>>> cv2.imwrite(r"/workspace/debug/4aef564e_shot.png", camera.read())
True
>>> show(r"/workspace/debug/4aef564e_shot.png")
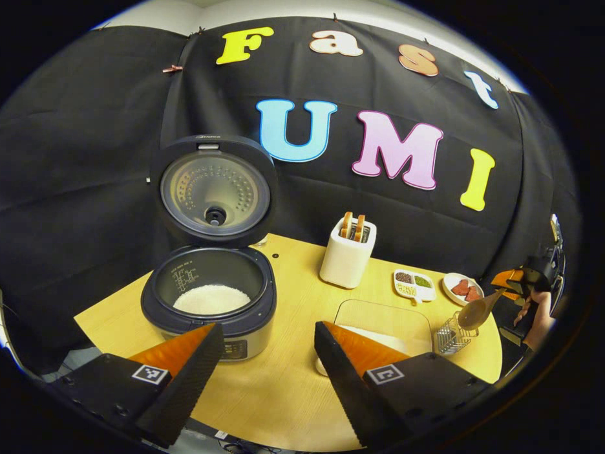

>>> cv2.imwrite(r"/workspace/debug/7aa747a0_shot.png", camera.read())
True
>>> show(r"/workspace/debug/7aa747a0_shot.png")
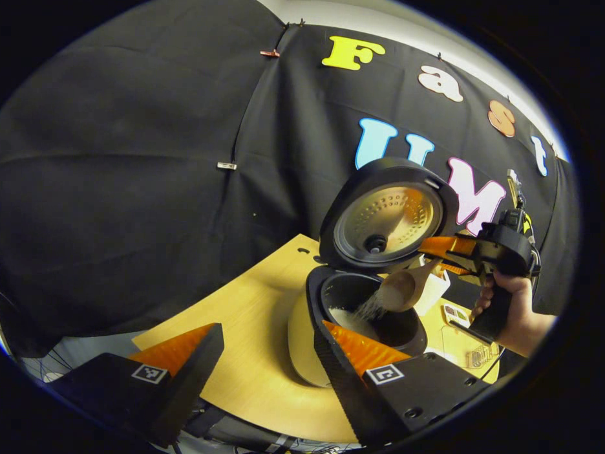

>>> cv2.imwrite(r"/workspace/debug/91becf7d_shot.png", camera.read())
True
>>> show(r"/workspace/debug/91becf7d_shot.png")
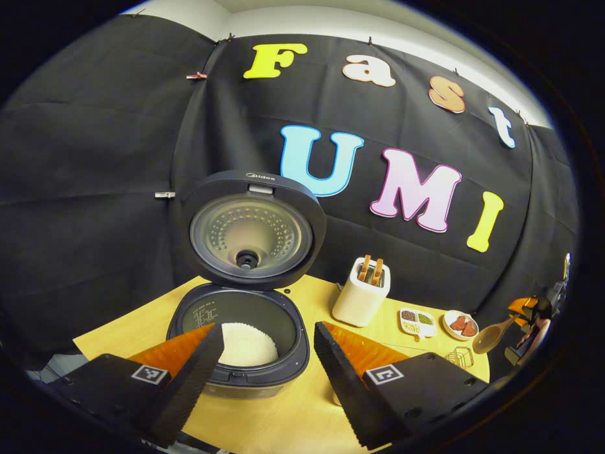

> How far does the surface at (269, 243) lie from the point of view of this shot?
349 mm
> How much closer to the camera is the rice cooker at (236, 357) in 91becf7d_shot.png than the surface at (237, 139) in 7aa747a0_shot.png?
553 mm
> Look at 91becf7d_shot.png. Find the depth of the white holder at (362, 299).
515 mm
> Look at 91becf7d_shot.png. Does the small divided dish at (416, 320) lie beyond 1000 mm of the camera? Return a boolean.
False
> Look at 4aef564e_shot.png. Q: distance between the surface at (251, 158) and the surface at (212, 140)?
66 mm
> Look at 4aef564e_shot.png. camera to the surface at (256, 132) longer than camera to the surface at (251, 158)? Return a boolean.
True
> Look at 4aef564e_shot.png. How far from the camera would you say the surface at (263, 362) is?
307 mm
